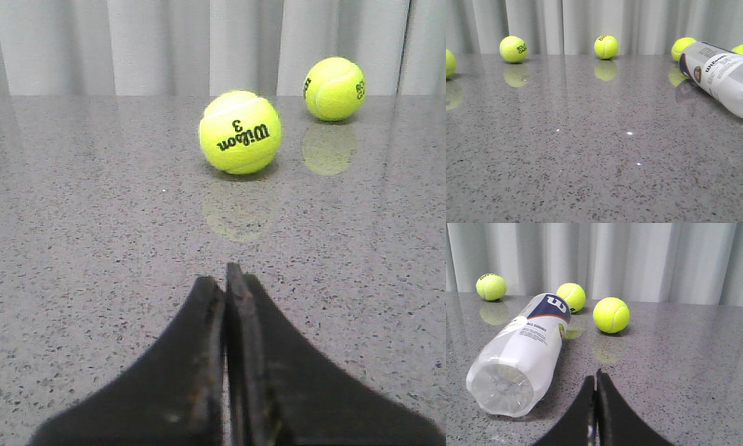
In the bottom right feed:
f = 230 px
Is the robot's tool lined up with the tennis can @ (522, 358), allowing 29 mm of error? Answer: No.
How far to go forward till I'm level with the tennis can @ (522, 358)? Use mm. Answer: The tennis can @ (522, 358): 84 mm.
